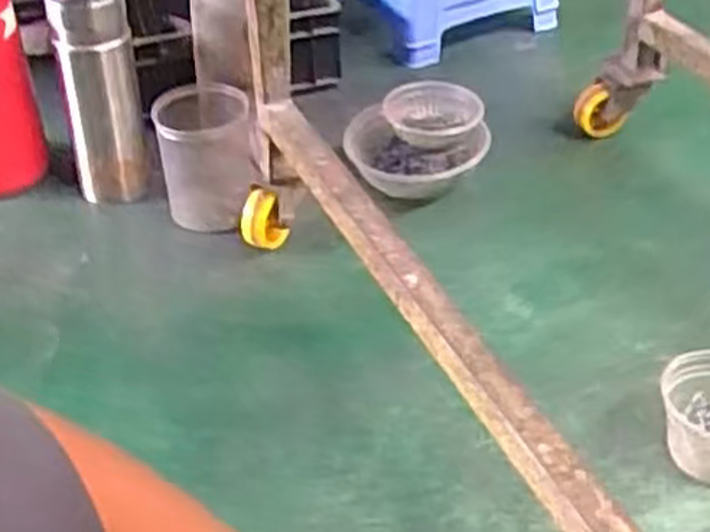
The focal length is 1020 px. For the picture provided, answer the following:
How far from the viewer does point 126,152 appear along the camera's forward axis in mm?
1166

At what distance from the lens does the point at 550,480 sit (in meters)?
0.661

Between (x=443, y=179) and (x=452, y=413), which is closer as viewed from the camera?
(x=452, y=413)

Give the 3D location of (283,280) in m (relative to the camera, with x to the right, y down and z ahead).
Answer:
(-0.074, 0.015, 1.063)

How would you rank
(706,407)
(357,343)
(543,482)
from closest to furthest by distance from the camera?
(543,482) → (706,407) → (357,343)

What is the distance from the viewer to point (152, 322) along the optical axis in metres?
1.066

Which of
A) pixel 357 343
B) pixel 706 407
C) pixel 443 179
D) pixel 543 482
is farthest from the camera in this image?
pixel 443 179

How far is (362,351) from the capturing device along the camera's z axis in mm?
989

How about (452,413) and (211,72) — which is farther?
(211,72)

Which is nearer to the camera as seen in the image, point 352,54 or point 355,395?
point 355,395

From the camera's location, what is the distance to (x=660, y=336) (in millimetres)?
1012

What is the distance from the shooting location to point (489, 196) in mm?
1198

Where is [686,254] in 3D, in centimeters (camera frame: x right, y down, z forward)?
(36.8, -1.3, 112.3)

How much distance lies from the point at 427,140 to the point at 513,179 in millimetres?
121

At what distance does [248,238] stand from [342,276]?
0.117m

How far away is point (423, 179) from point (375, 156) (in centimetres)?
7.2

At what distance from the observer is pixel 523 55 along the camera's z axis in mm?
1472

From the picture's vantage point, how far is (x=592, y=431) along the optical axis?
0.922 metres

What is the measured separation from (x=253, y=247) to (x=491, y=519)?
41.9cm

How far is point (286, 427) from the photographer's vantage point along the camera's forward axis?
3.019 feet

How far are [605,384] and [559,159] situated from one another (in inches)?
15.50

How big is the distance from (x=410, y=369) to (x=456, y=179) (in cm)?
30.1

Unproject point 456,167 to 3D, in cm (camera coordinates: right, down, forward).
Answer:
(11.5, -11.0, 114.2)
